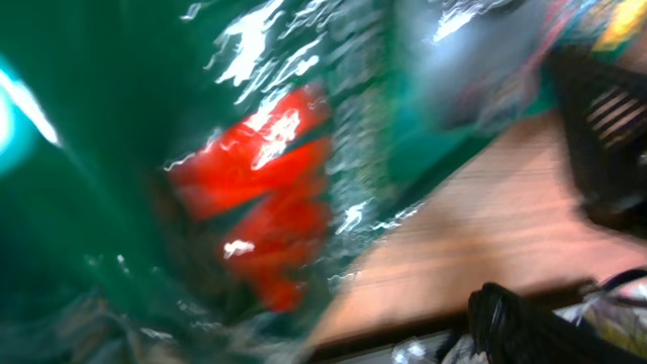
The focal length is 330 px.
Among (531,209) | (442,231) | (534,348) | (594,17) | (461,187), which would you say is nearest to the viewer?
(534,348)

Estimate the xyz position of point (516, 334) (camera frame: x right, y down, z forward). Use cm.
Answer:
(4.7, 3.7, 7.9)

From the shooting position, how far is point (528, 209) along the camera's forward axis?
0.861 ft

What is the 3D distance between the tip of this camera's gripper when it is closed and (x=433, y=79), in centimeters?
11.1

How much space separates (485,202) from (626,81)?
0.111 metres

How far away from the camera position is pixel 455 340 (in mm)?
352

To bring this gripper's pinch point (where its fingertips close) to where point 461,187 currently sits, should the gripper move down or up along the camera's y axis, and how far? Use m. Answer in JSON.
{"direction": "up", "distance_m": 0.030}

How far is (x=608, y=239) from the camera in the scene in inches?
13.92

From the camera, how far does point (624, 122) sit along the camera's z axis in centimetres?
14.6

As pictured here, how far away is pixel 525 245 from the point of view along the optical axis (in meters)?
0.301

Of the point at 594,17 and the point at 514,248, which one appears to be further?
the point at 514,248

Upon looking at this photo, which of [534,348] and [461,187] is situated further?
[461,187]

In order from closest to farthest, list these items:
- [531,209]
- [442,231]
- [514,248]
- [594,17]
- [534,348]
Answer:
[534,348]
[594,17]
[442,231]
[531,209]
[514,248]

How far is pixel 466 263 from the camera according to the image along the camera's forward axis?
0.947 feet

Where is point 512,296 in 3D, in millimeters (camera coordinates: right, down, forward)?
(48, 29, 82)

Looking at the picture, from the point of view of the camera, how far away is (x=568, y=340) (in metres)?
0.063

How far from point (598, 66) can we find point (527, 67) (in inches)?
1.18

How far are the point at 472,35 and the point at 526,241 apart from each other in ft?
0.748

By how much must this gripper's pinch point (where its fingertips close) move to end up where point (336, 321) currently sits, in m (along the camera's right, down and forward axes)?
(0.011, 0.085, 0.187)

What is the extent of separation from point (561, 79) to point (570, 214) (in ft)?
0.612

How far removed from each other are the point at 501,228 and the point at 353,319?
0.148 m

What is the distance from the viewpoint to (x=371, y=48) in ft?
0.446

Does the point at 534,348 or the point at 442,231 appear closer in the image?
the point at 534,348

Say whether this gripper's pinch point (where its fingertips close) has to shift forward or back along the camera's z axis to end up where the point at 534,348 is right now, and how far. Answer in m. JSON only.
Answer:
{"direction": "back", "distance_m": 0.021}

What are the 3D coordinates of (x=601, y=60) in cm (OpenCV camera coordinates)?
(13.0, -5.7, 15.2)

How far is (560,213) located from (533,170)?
0.087 m

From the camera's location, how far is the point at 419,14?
0.432 feet
